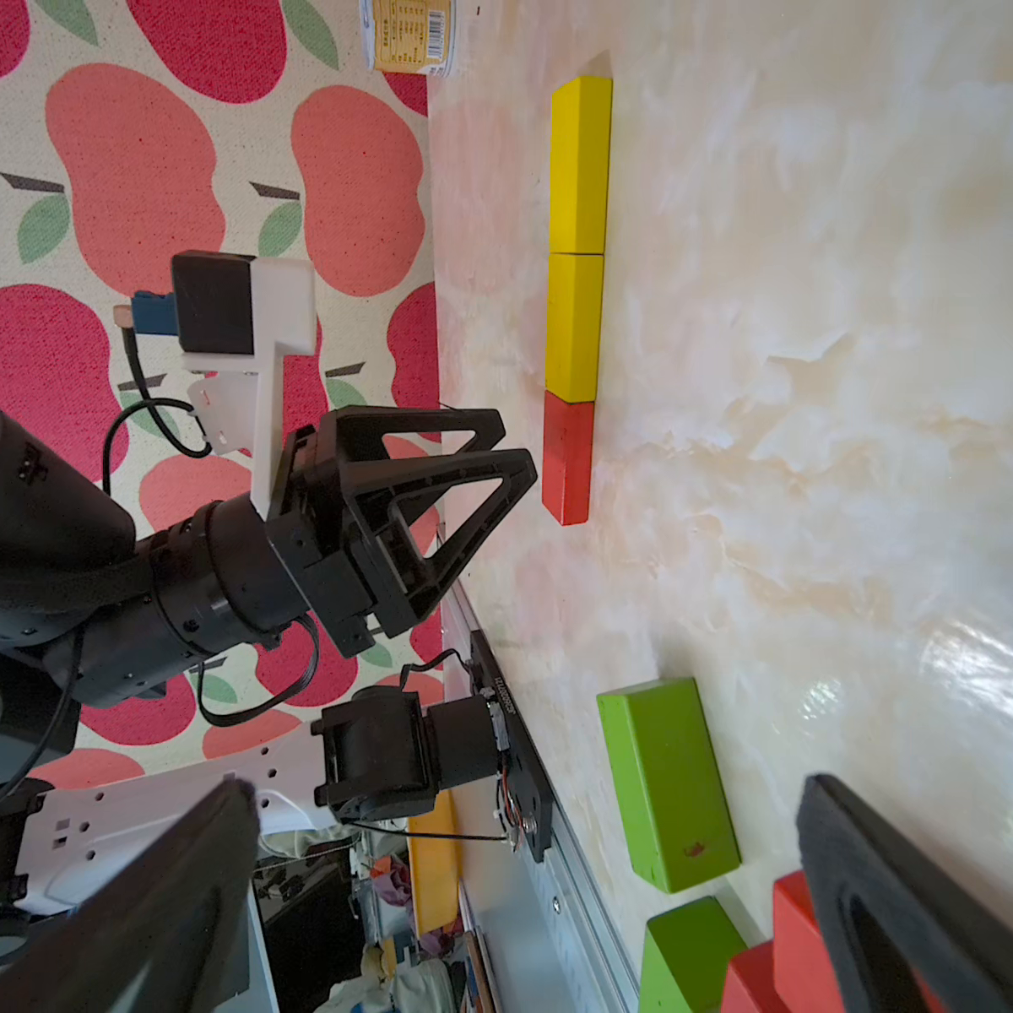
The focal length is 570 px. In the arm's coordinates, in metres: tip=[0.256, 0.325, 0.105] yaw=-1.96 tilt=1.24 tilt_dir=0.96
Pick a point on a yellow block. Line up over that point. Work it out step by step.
Yellow block: at (581, 107)
Where the gripper would land: (933, 699)
Offset right in the image ≈ -0.154 m
Offset up in the image ≈ 0.152 m
Image right, in the arm's axes = (cos(yaw), sin(yaw)) = (cos(-1.96), sin(-1.96)) = (-0.379, -0.925)
Image up, in the arm's axes = (-sin(yaw), cos(yaw)) = (0.925, -0.379)
Move = offset right × image right + offset up × image up = -0.154 × (-0.379, -0.925) + 0.152 × (0.925, -0.379) = (0.199, 0.085) m
Target = tip + move = (0.256, 0.325) + (0.199, 0.085) = (0.455, 0.410) m
Distance to move = √(0.199² + 0.085²) = 0.216 m
Lined up before the move (within 0.02 m)? 0.216 ≥ 0.02, so no
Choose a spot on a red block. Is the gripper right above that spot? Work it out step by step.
Red block: at (570, 419)
Where the gripper would land: (933, 699)
Offset right in the image ≈ -0.169 m
Offset up in the image ≈ 0.035 m
Image right, in the arm's axes = (cos(yaw), sin(yaw)) = (cos(-1.96), sin(-1.96)) = (-0.379, -0.925)
Image up, in the arm's axes = (-sin(yaw), cos(yaw)) = (0.925, -0.379)
Move = offset right × image right + offset up × image up = -0.169 × (-0.379, -0.925) + 0.035 × (0.925, -0.379) = (0.096, 0.143) m
Target = tip + move = (0.256, 0.325) + (0.096, 0.143) = (0.352, 0.468) m
Distance to move = √(0.096² + 0.143²) = 0.172 m
Lined up (within 0.02 m)? 0.172 ≥ 0.02, so no
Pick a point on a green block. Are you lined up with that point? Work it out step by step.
Green block: at (660, 750)
Where the gripper would land: (933, 699)
Offset right in the image ≈ -0.072 m
Offset up in the image ≈ -0.061 m
Image right, in the arm's axes = (cos(yaw), sin(yaw)) = (cos(-1.96), sin(-1.96)) = (-0.379, -0.925)
Image up, in the arm's axes = (-sin(yaw), cos(yaw)) = (0.925, -0.379)
Move = offset right × image right + offset up × image up = -0.072 × (-0.379, -0.925) + (-0.061) × (0.925, -0.379) = (-0.029, 0.090) m
Target = tip + move = (0.256, 0.325) + (-0.029, 0.090) = (0.227, 0.415) m
Distance to move = √((-0.029)² + 0.090²) = 0.095 m
Lined up (within 0.02 m)? 0.095 ≥ 0.02, so no
